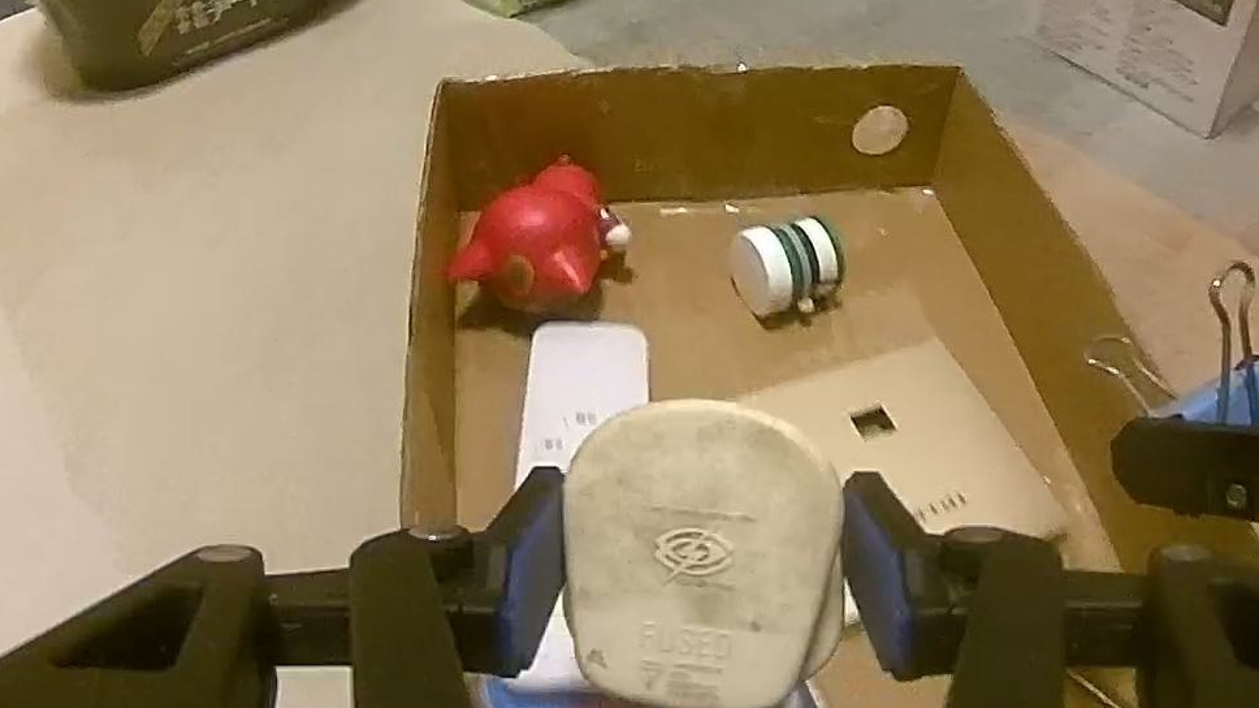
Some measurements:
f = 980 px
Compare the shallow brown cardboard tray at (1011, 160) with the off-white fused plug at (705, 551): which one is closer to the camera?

the off-white fused plug

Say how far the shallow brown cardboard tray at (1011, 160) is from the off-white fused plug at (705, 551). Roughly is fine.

26 cm

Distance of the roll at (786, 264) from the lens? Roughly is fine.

34 cm

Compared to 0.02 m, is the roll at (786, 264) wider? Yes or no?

yes

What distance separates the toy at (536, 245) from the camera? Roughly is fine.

32 cm

